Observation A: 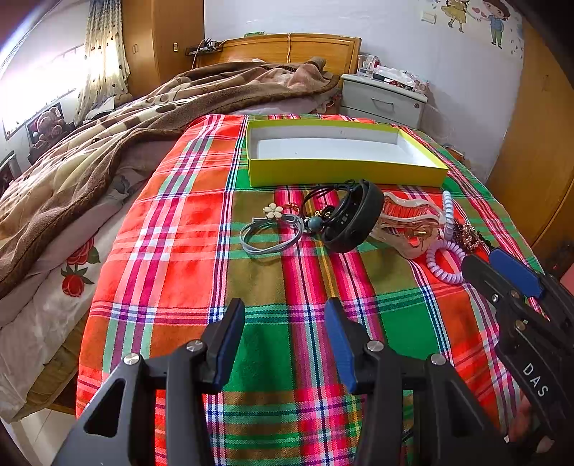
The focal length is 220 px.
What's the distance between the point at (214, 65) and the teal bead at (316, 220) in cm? 151.2cm
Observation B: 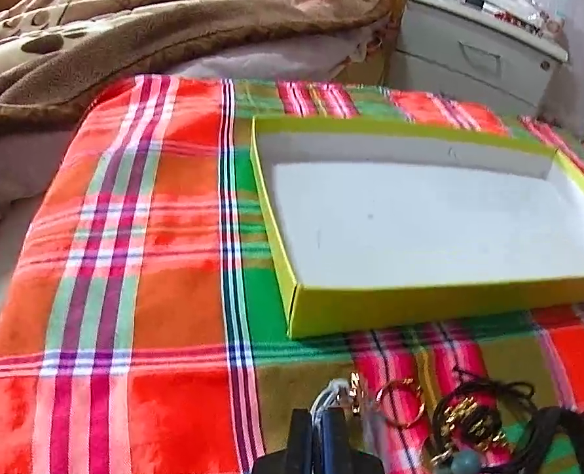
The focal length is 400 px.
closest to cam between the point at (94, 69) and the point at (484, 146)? the point at (484, 146)
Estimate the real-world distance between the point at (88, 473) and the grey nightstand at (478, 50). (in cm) 100.8cm
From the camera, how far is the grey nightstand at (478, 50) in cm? 80.4cm
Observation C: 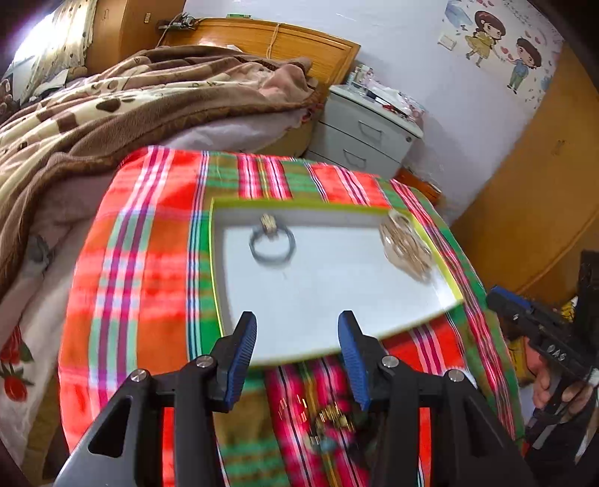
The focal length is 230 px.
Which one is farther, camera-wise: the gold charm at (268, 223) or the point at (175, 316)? the gold charm at (268, 223)
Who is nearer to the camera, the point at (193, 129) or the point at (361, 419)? the point at (361, 419)
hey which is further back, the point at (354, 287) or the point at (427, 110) the point at (427, 110)
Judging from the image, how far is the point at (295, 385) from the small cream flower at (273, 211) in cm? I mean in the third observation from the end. 13.7cm
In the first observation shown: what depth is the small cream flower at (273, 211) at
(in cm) 18.8cm
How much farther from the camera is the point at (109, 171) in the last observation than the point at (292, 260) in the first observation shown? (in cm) 8.9cm
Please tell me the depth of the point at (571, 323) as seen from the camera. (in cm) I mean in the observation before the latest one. 19.9cm
